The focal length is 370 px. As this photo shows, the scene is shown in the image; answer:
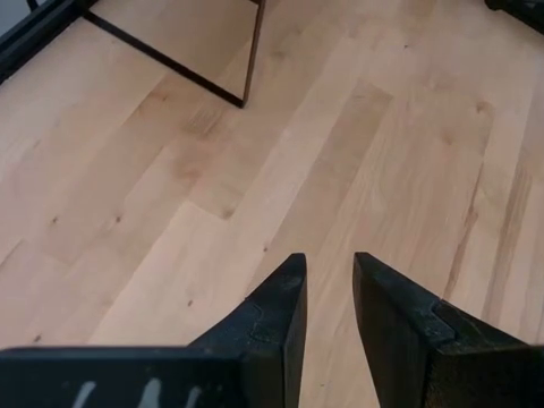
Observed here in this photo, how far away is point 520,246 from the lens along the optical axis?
0.417 metres

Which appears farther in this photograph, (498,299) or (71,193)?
(498,299)

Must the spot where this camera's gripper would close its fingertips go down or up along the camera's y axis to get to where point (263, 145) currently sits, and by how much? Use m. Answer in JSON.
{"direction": "up", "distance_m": 0.083}

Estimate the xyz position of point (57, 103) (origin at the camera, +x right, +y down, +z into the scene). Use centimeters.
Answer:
(-21.0, -9.9, 37.5)

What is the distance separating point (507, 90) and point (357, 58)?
0.767ft

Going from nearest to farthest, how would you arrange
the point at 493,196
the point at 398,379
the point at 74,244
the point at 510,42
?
the point at 398,379, the point at 74,244, the point at 493,196, the point at 510,42

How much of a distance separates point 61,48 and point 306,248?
329 mm

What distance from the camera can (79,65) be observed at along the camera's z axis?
1.297 feet

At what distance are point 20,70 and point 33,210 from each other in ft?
0.491

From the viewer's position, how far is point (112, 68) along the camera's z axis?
1.315 feet

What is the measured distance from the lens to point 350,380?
0.329 meters

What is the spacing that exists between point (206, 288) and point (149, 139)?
16.1 cm

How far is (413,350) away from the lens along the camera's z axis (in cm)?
6.2

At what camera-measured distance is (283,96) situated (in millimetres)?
429

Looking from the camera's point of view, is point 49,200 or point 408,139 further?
point 408,139

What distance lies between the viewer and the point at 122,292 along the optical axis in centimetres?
32.3

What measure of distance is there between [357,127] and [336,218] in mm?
121

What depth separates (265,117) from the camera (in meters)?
0.415

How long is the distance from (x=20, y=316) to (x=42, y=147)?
152mm

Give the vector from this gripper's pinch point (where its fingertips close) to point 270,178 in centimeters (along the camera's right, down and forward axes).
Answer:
(-1.9, -4.7, 28.0)

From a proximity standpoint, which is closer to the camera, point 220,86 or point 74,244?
point 74,244

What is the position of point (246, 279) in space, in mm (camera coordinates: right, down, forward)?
(-23, 71, 346)

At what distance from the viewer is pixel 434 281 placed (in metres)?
0.380

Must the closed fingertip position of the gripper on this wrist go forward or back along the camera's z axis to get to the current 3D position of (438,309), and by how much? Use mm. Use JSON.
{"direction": "back", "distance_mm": 42}

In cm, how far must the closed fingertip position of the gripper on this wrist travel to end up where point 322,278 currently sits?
25.9

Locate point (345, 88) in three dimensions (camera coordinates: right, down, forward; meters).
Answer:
(0.092, -0.143, 0.451)

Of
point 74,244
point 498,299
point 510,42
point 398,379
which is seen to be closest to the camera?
point 398,379
